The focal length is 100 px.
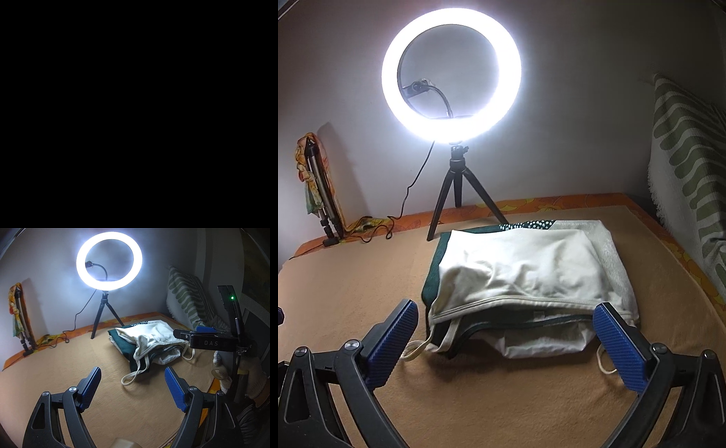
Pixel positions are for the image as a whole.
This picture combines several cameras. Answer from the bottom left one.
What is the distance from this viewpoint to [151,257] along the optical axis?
1.720 ft

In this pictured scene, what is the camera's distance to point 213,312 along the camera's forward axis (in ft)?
2.78

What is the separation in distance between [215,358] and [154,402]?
185mm

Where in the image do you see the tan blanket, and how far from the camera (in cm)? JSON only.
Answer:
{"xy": [67, 363], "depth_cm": 31.3}

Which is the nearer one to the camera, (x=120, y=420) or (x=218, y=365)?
(x=218, y=365)

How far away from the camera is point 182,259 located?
0.67 metres

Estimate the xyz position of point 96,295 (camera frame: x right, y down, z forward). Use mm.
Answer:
(-190, -233, 486)

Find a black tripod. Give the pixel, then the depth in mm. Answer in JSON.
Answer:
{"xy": [104, 299], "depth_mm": 424}

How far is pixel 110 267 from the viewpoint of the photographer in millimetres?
403

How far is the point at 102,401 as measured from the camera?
0.23 meters

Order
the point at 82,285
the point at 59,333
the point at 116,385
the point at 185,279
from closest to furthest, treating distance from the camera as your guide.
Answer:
the point at 116,385 → the point at 82,285 → the point at 59,333 → the point at 185,279

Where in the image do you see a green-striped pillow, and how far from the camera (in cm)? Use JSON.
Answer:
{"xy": [187, 302], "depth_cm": 65.9}

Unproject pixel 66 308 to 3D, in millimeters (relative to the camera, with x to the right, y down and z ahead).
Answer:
(-331, -157, 419)

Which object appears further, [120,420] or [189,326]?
[189,326]

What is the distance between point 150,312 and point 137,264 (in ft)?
1.58

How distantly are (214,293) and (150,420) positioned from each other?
1600mm

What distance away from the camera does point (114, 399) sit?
23.8cm

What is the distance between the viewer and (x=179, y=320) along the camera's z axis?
0.72m

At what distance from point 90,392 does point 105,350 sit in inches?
12.45

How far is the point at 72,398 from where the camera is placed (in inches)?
2.37
